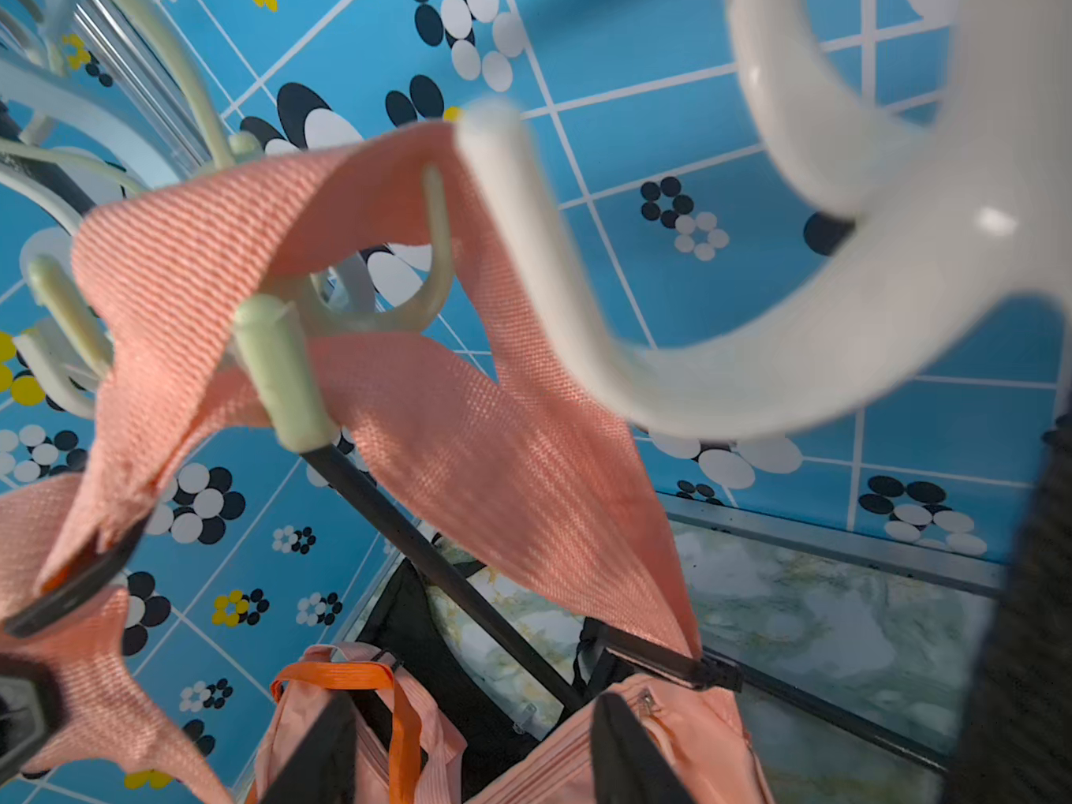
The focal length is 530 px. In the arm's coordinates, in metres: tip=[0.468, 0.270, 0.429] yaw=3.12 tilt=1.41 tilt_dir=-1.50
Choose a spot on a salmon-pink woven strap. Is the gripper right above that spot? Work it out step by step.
Salmon-pink woven strap: pixel (87, 646)
Where the gripper would land: below the image
Offset right in the image ~ -0.093 m
Offset up in the image ~ 0.027 m
Image right, in the arm's axes = (cos(yaw), sin(yaw)) = (cos(3.12), sin(3.12)) = (-1.000, 0.022)
Image up, in the arm's axes = (-sin(yaw), cos(yaw)) = (-0.022, -1.000)
Move = offset right * image right + offset up * image up = -0.093 * (-1.000, 0.022) + 0.027 * (-0.022, -1.000) = (0.092, -0.029) m
Target = tip + move = (0.468, 0.270) + (0.092, -0.029) = (0.560, 0.241) m
Distance to move = sqrt(0.092**2 + (-0.029)**2) = 0.096 m
Lined up (within 0.02 m)? 0.096 >= 0.02, so no
